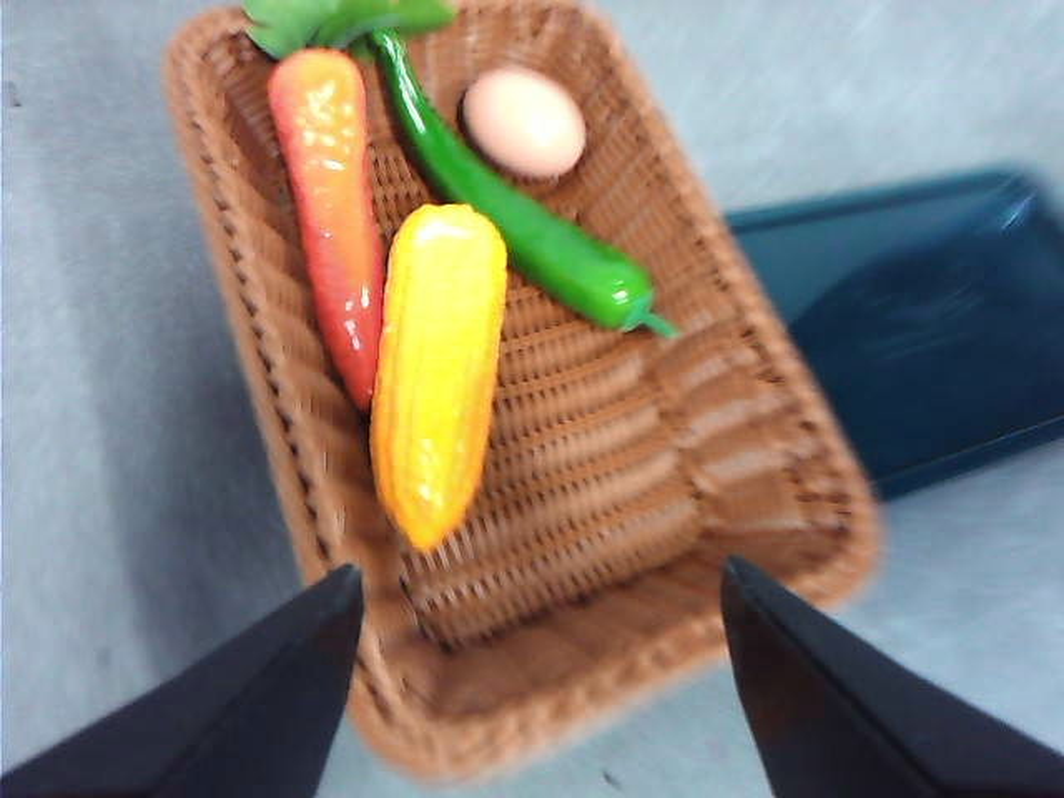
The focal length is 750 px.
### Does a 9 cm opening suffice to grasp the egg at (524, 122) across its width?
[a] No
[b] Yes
b

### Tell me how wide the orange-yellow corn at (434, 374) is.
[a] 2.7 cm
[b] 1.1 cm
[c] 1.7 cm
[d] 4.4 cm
d

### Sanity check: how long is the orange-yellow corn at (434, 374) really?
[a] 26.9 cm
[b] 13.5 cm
b

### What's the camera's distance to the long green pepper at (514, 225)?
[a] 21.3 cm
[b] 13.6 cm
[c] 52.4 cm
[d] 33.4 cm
d

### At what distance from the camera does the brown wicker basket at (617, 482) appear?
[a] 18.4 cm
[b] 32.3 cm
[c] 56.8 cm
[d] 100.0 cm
b

